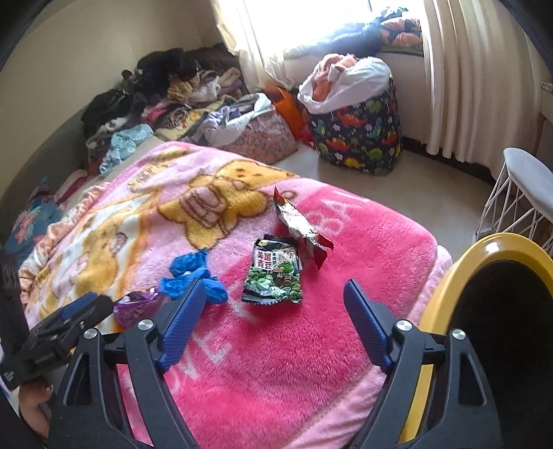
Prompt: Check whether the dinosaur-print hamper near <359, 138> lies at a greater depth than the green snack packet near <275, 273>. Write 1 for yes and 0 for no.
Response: 1

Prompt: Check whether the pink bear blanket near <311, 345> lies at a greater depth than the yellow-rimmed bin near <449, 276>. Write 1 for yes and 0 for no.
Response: 1

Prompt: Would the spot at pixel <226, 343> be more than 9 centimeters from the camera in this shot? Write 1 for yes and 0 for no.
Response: 1

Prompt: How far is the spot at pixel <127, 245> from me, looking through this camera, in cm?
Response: 29.0 centimeters or so.

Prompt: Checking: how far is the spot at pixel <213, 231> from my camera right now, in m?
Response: The camera is 0.275 meters from the spot at pixel <213, 231>.

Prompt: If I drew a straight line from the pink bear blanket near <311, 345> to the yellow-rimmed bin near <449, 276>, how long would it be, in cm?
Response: It's about 11.9 centimeters.

